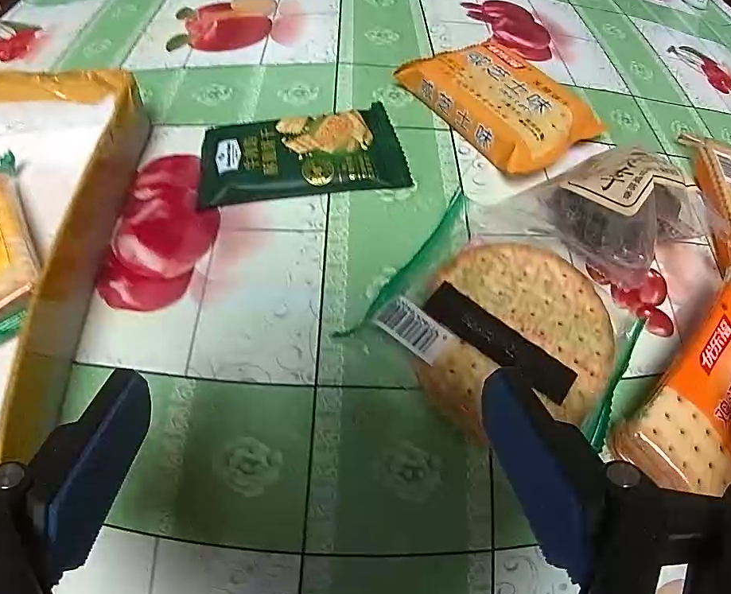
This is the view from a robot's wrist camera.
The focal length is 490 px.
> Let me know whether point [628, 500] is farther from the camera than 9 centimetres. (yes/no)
No
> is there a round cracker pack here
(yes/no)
Yes
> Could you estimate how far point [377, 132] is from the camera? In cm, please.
22
